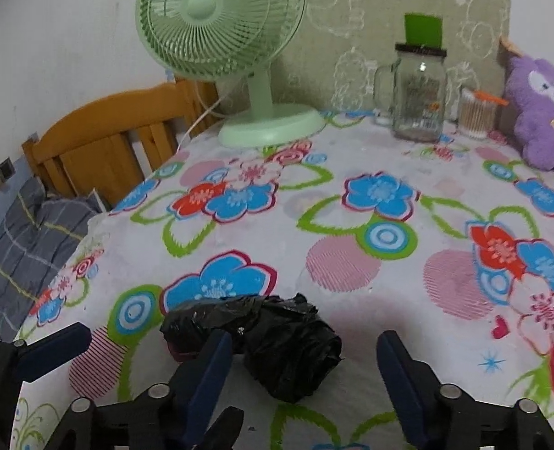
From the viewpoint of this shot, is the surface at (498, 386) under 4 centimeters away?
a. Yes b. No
b
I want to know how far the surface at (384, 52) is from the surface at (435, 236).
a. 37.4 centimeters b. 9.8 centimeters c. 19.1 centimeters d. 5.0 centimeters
a
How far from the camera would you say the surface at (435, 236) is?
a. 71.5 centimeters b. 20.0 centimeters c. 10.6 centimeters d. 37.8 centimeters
b
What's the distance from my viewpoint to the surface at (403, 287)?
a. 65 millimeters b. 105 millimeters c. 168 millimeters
c
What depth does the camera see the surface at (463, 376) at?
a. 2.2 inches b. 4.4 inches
b
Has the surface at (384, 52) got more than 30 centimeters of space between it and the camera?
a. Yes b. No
a
